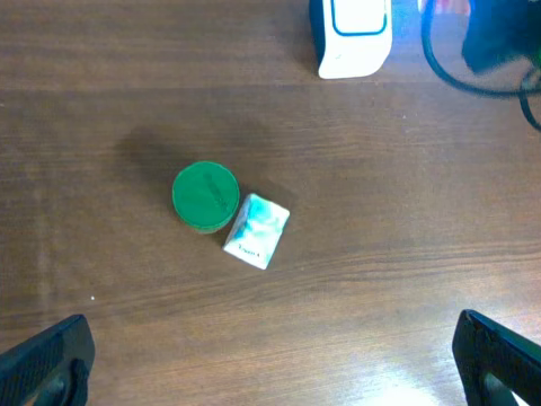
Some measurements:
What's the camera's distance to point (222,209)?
36.5 cm
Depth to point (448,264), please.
49.2 cm
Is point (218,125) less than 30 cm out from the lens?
No
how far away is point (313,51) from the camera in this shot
50.7 cm
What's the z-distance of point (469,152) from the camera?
52.8 cm
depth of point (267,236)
42.2 cm
